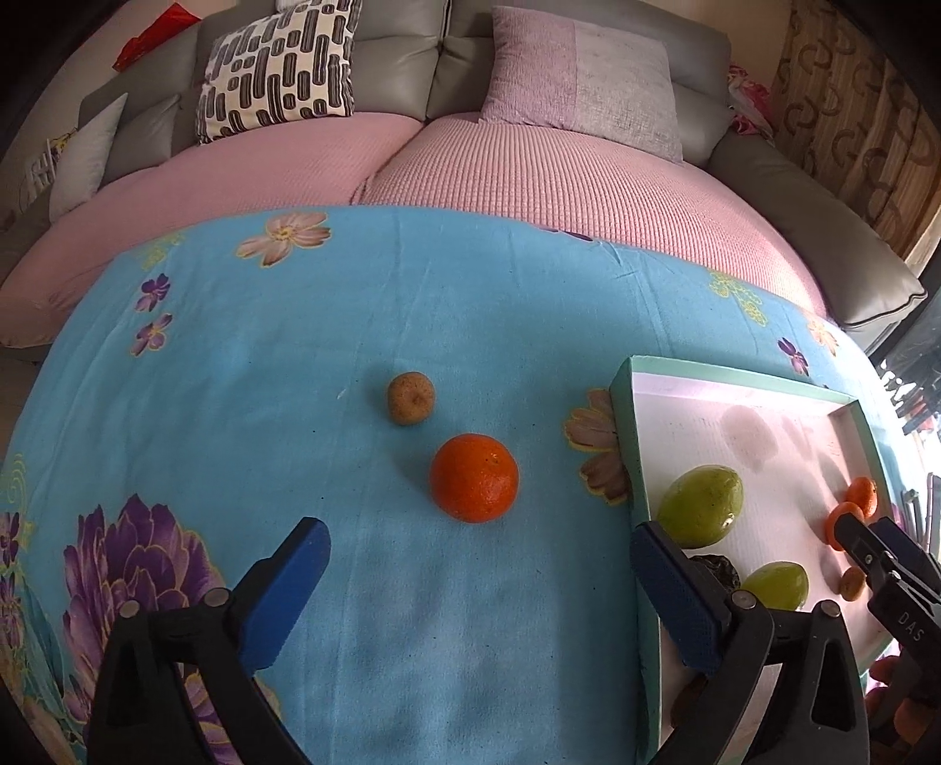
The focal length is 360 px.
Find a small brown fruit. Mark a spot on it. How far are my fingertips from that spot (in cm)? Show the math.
Where the fingertips would meet: at (476, 509), depth ≈ 13.1 cm
Small brown fruit: at (410, 394), depth ≈ 17.3 cm
Forward = object depth − fingertip depth = 17.3 − 13.1 = 4.2 cm
Right of the fingertips ≈ -3.2 cm
Down from the fingertips ≈ -4.5 cm
Straight-line distance = √(forward² + right² + down²) = √(4.2² + (-3.2)² + (-4.5)²) = 6.9 cm
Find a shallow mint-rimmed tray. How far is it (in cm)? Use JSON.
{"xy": [779, 466], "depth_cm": 18.9}
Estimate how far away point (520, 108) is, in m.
0.467
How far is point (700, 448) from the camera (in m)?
0.190
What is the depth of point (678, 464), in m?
0.183
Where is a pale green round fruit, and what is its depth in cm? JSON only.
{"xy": [700, 505], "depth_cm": 13.7}
